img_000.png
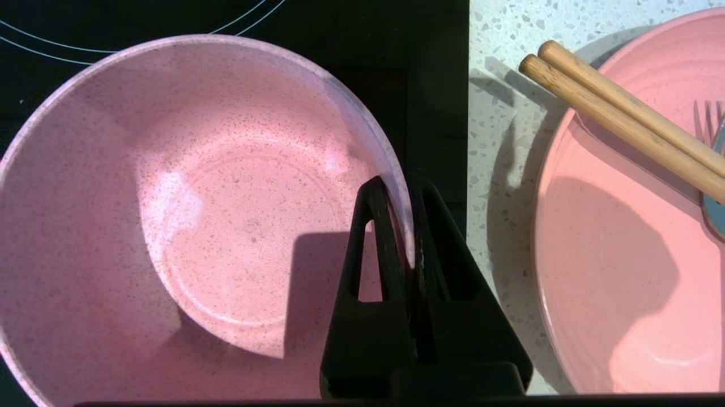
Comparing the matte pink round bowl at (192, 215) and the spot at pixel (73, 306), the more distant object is the matte pink round bowl at (192, 215).
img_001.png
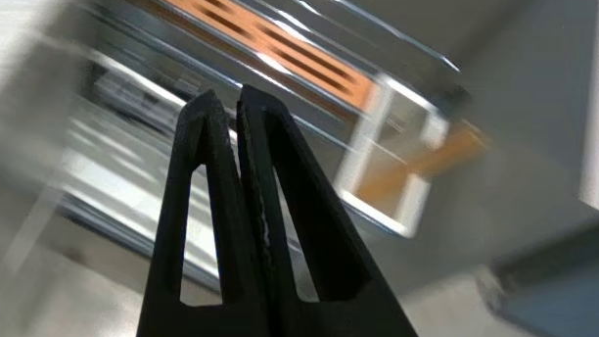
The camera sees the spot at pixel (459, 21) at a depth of 33.9 in.
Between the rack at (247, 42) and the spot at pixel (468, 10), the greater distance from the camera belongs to the spot at pixel (468, 10).
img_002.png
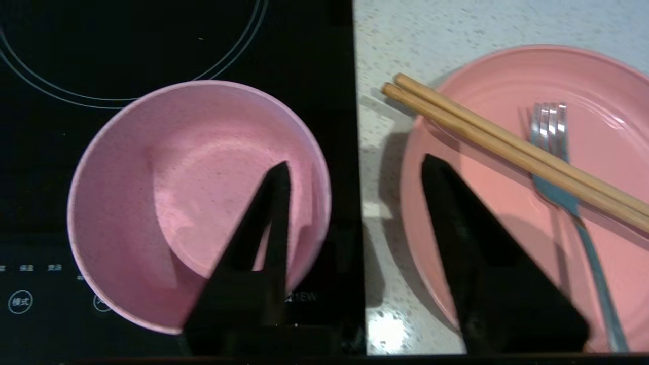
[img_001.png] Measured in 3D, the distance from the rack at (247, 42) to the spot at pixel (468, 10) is 12.8 in.
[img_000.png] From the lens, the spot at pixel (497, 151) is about 6.0 in away.
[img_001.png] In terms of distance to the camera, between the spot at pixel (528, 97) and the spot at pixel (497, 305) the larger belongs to the spot at pixel (497, 305).
